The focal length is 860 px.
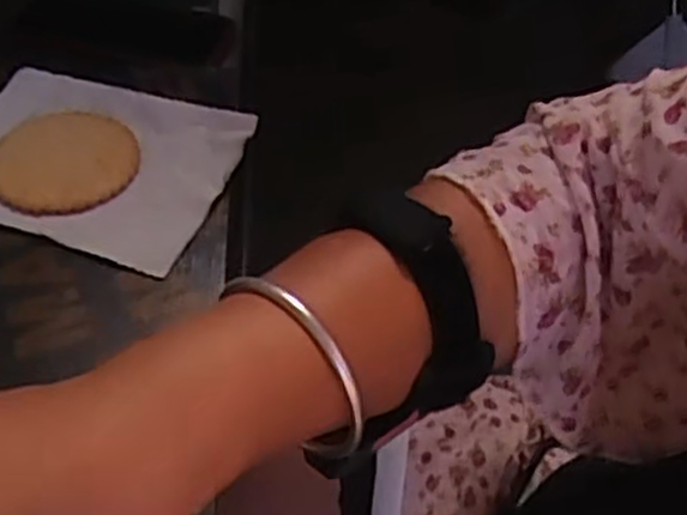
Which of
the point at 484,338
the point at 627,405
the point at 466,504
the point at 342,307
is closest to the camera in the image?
the point at 342,307

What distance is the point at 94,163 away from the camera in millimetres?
453

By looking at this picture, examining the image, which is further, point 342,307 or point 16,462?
point 342,307

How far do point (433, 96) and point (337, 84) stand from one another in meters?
0.22

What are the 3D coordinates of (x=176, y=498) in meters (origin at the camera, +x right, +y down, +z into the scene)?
(-0.044, 0.063, 0.233)

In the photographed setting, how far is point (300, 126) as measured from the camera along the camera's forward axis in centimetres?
189.8

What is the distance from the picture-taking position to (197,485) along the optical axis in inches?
9.31

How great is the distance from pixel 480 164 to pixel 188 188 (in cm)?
18.8

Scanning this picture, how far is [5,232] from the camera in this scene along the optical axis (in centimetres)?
42.9

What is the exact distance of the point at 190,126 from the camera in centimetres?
49.1

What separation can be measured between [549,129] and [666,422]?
14.5 centimetres

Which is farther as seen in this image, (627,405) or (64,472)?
(627,405)

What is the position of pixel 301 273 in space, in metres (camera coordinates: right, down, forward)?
(-0.014, 0.005, 0.285)

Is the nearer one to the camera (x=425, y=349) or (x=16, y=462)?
(x=16, y=462)

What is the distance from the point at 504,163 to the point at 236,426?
143mm

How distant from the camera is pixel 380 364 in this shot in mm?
280

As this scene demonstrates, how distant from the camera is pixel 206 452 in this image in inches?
9.39

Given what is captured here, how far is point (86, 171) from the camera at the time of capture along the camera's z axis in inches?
17.66

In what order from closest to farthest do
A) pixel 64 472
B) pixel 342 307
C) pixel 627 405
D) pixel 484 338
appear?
pixel 64 472 → pixel 342 307 → pixel 484 338 → pixel 627 405

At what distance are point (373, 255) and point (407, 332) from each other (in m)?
0.03

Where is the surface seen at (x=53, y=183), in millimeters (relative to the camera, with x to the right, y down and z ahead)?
(-149, -38, 443)

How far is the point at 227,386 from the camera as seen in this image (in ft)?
0.82

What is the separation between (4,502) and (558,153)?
217mm
